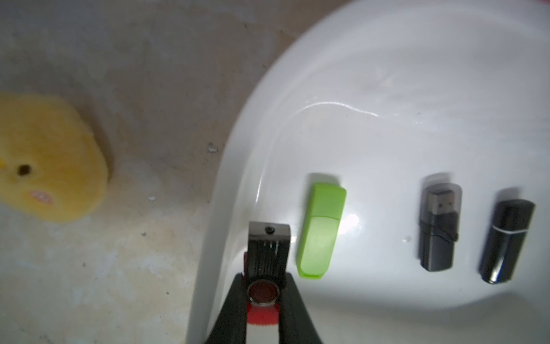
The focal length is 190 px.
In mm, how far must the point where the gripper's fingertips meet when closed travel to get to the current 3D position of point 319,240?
35

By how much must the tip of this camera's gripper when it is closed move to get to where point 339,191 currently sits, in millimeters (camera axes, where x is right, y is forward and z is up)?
(38, 9, 40)

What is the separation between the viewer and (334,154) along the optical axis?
10.7 centimetres

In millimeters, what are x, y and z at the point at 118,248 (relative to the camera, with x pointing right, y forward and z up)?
(-94, 120, -45)

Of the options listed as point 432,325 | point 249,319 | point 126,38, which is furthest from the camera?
point 432,325

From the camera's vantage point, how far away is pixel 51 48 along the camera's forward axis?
91 mm

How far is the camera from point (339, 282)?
13.1 centimetres

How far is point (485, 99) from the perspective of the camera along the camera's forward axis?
3.95 inches

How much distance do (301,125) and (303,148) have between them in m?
0.012

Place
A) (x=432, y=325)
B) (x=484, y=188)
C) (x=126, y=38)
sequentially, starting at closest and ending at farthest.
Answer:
(x=126, y=38)
(x=484, y=188)
(x=432, y=325)

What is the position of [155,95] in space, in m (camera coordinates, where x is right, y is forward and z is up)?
(-0.059, 0.099, 0.037)

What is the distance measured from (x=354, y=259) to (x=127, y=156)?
0.150m

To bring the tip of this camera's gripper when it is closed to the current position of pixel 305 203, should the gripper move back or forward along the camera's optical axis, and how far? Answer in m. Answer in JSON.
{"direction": "forward", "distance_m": 0.018}

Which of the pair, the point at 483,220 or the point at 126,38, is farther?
the point at 483,220

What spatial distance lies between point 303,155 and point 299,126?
1.5cm

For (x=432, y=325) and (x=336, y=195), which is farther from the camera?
(x=432, y=325)

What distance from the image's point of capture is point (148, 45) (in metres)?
0.093

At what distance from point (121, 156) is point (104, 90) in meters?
0.032

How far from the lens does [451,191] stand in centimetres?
11.2

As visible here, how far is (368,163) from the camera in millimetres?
109

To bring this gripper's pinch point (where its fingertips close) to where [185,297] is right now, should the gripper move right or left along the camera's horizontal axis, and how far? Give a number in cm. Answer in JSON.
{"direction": "left", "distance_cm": 5.8}

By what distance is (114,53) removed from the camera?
93 millimetres

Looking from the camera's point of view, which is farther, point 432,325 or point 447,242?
point 432,325

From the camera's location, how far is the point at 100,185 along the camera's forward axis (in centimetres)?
9.8

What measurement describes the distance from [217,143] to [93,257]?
0.346 ft

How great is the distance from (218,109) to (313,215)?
2.92 inches

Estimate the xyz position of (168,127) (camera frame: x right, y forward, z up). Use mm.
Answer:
(-54, 103, 22)
